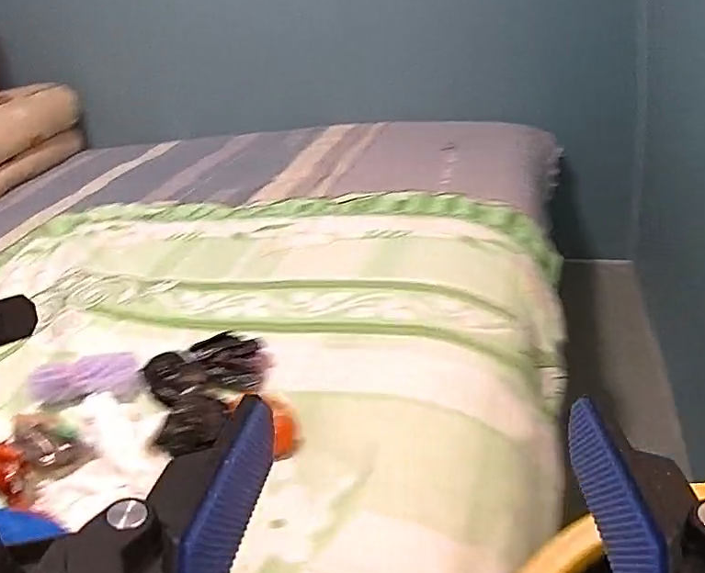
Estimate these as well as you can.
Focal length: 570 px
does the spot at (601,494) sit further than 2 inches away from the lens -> Yes
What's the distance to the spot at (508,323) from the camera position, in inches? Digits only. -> 22.4
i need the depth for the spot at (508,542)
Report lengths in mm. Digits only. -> 348
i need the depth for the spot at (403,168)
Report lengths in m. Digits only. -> 1.210
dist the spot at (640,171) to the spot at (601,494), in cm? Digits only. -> 171.2
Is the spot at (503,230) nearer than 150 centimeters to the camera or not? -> Yes
